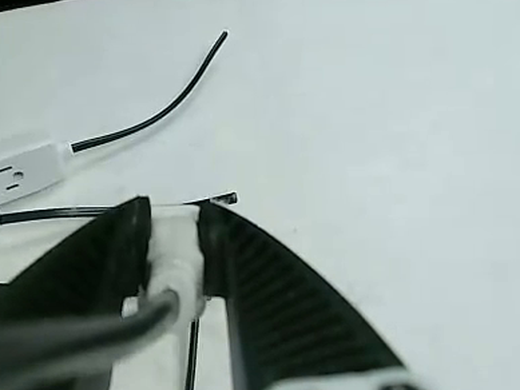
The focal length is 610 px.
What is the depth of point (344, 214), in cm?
31.4
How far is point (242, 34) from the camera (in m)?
0.425
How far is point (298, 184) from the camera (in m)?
0.330
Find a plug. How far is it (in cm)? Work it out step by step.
Position in the image: (8, 168)
Opposite edges: (16, 136), (19, 198)
Apparent span = sqrt((19 - 16)^2 + (198 - 136)^2) = 62 px
True span: about 3.5 cm
Distance = focal length * true span / apparent span = 610 * 3.5 / 62 = 34.4 cm
